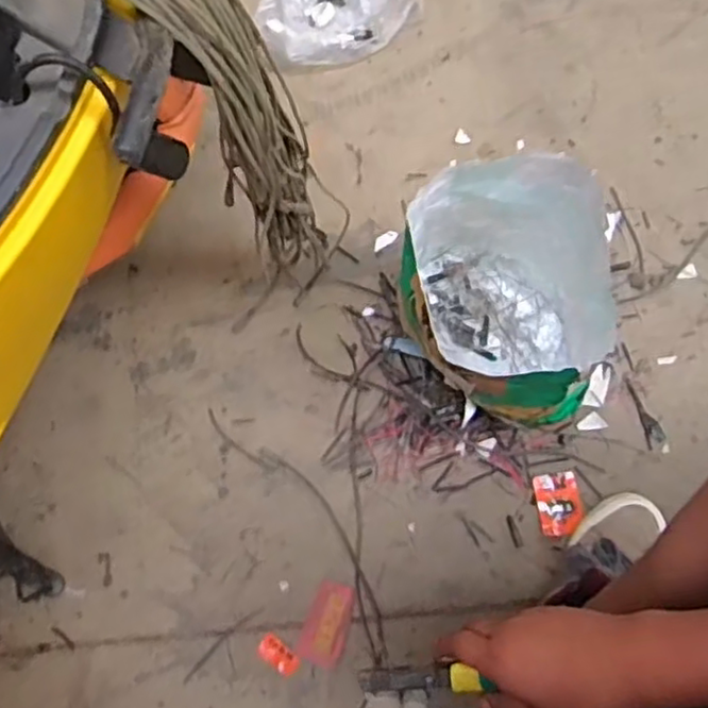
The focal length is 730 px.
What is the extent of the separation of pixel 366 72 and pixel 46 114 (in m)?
0.696

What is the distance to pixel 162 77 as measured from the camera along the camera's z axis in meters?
0.442

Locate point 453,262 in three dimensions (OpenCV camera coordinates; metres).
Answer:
(0.128, -0.118, 0.938)

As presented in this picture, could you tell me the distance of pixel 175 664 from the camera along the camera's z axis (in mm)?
825

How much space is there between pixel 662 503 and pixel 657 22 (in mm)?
672

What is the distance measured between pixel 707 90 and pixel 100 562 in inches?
38.51

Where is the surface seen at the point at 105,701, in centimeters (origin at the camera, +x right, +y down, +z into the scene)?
(-27.8, 38.9, 81.8)

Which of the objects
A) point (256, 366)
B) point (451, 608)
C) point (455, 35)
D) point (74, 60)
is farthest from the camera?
point (455, 35)

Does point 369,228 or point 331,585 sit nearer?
point 331,585

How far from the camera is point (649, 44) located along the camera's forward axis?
103.7 centimetres

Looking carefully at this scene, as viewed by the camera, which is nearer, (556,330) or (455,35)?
(556,330)

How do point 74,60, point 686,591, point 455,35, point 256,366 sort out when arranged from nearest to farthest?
point 74,60 → point 686,591 → point 256,366 → point 455,35

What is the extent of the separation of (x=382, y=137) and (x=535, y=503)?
20.74 inches

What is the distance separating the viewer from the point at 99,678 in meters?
0.826

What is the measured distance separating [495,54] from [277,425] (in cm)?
59.3

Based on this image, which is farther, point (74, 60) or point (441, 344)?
point (441, 344)

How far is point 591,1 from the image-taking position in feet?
3.487

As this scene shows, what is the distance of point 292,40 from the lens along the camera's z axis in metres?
1.011

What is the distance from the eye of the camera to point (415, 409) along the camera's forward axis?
2.966 feet

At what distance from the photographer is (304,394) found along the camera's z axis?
0.915 metres

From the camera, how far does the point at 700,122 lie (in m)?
0.982

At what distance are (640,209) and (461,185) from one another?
1.081 ft

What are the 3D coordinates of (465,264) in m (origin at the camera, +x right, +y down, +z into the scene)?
(0.139, -0.113, 0.917)
